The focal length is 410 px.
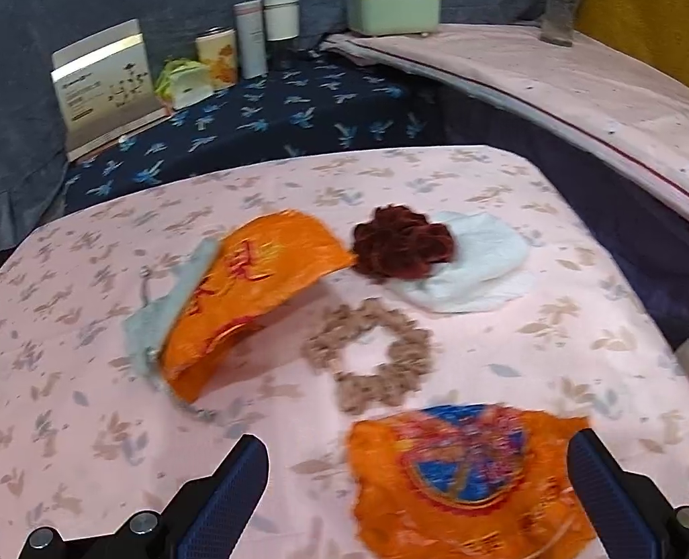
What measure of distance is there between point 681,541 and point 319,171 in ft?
1.383

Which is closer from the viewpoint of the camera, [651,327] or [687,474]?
[687,474]

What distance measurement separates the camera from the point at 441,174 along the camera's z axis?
0.406m

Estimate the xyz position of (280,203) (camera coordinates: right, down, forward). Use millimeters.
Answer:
(-62, -72, 385)

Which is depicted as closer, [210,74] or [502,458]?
[502,458]

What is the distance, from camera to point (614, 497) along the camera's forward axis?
0.067 m

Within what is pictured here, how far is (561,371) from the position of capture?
22.5 cm

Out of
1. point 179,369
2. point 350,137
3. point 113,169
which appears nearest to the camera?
point 179,369

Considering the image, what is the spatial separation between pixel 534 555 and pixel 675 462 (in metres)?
0.115

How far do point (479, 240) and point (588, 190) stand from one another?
45.0 centimetres

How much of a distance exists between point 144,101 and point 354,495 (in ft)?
2.781

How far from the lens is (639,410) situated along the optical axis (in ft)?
0.636

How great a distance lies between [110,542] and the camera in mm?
64

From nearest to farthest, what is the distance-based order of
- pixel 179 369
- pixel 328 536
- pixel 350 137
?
pixel 328 536 < pixel 179 369 < pixel 350 137

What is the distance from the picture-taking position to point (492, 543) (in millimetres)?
148

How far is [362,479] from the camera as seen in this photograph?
17.6cm

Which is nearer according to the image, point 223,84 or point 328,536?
point 328,536

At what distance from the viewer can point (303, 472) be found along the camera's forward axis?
20.0 cm

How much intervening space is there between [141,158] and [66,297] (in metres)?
0.353

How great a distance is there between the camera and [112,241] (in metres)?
0.386

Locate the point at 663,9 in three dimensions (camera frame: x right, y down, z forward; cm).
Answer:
(76.4, -74.2, 65.2)

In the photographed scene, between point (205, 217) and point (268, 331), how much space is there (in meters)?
0.164

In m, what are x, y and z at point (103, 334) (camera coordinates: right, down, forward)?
(-0.195, 0.038, 0.288)
